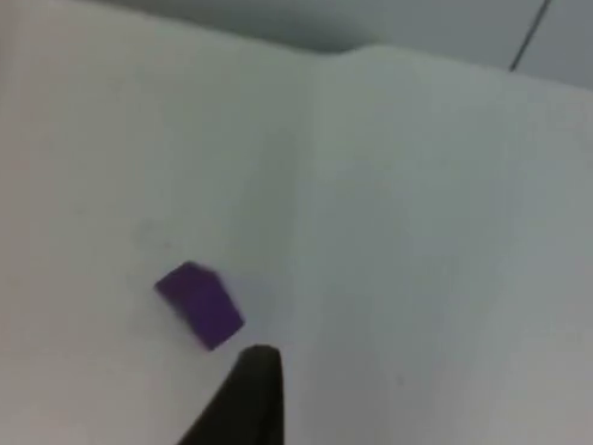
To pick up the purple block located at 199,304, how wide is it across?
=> 1.3 inches
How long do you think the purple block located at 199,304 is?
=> 2.3 inches
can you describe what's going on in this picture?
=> a small purple block sits on a plain, pale surface with a grey area beyond its far edge. a dark, blurry shape, probably part of the gripper, pokes in from the bottom. the image is soft and a bit dim, and there's not much else around.
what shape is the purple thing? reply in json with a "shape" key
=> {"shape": "rectangular block"}
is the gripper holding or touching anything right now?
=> nothing that i can see
